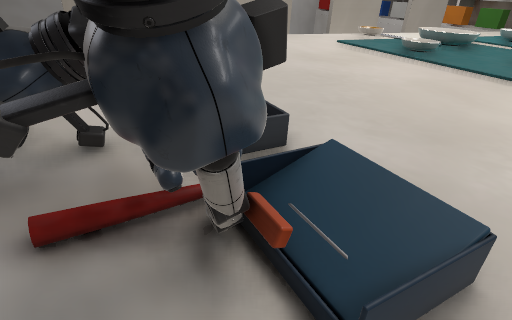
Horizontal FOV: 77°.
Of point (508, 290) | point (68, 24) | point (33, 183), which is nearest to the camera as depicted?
point (508, 290)

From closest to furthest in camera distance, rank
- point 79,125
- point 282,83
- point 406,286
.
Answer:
1. point 406,286
2. point 79,125
3. point 282,83

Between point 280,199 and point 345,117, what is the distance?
10.72 inches

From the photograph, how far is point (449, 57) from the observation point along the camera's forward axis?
0.974 m

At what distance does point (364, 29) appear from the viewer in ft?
4.852

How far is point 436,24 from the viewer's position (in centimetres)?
310.4

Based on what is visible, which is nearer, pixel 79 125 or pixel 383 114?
pixel 79 125

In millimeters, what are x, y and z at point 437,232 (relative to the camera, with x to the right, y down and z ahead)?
(110, 44, 194)

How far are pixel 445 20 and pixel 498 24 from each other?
1.824 feet

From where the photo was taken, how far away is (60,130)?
38.4 cm

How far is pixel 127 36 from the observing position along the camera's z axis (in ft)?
0.368

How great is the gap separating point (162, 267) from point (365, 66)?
0.782 m

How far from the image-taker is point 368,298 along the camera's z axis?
175mm

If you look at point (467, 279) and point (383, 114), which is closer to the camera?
point (467, 279)

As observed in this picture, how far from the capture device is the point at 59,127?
1.285ft

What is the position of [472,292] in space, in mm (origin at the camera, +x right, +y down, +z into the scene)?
(136, 83, 202)

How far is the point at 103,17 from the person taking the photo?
0.106m

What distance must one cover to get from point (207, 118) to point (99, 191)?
20.0cm

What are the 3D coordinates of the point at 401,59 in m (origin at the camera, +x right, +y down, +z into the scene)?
(0.435, -0.301, 0.961)

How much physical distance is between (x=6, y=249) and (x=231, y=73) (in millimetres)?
203

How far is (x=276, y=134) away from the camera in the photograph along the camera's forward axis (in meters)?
0.365

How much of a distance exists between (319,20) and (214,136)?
5808mm
